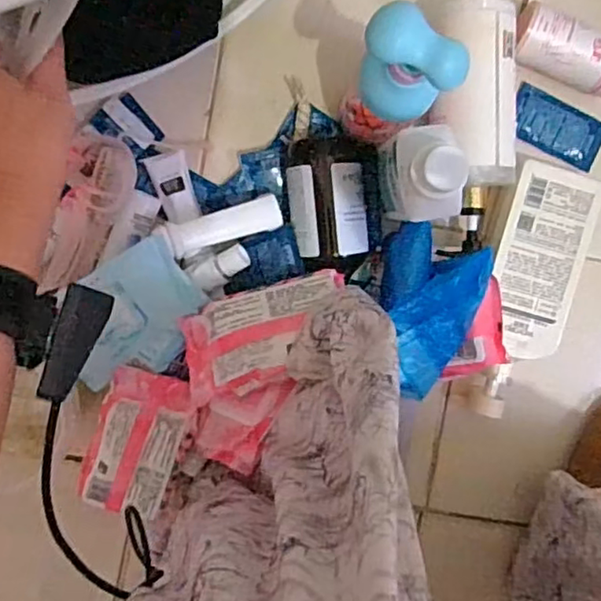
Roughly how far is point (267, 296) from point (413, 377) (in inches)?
6.08

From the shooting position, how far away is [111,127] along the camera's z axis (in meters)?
0.62

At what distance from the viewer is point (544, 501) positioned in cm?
64.6

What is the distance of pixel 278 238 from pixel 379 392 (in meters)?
0.27

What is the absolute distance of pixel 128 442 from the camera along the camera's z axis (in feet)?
2.00

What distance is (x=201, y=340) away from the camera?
0.58m

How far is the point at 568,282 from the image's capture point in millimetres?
613

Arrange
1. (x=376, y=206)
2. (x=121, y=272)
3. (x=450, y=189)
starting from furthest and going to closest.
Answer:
(x=376, y=206)
(x=121, y=272)
(x=450, y=189)

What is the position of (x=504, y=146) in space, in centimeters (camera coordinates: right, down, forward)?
(19.4, -14.6, 57.6)

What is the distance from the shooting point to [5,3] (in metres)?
0.32

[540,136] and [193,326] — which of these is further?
[540,136]

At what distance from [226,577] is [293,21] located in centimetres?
52.5

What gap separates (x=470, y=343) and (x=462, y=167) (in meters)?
0.21

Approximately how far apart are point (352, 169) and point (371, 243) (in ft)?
0.26

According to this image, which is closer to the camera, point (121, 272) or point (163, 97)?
point (121, 272)

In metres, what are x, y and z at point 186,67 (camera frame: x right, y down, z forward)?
(-0.117, -0.240, 0.637)

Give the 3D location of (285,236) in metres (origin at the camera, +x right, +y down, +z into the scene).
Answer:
(-0.015, -0.064, 0.612)

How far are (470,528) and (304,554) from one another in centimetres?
44.7

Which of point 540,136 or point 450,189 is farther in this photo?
point 540,136

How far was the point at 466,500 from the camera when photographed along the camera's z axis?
692mm

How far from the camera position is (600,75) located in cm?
59.5

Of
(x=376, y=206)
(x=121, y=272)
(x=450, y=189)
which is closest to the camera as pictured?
(x=450, y=189)

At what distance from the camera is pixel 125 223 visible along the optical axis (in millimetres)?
613
